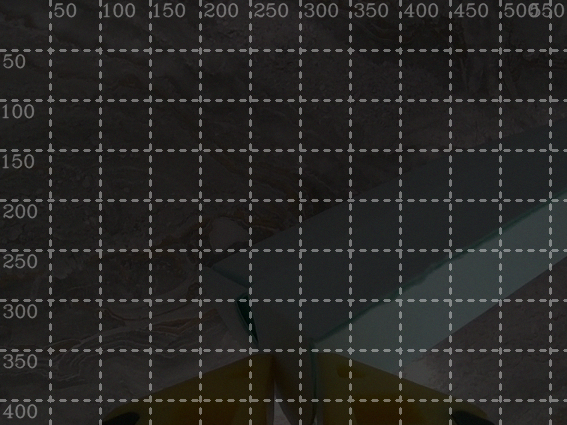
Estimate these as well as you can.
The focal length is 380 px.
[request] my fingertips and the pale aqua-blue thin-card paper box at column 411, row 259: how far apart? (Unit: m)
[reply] Around 0.044 m to the pale aqua-blue thin-card paper box at column 411, row 259.
